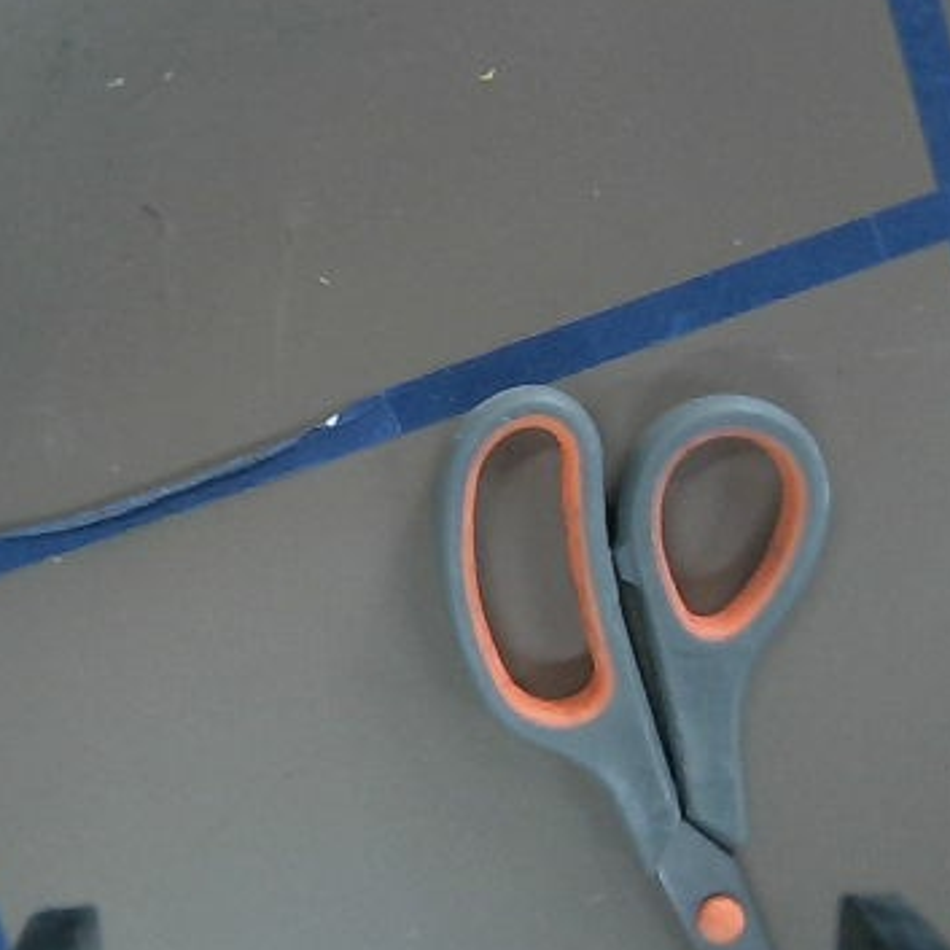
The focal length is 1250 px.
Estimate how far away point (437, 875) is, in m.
0.27
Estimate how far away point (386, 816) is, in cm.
26.5
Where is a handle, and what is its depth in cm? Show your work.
Pixel: (598, 725)
Edge pixels: (464, 653), (622, 619)
Size in pixels = √((622 − 464)² + (653 − 619)²) = 162 px
Real size ≈ 3.3 cm
Depth = focal length × real size / size in pixels = 1250 × 3.3 / 162 = 25.5 cm
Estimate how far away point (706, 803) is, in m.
0.26
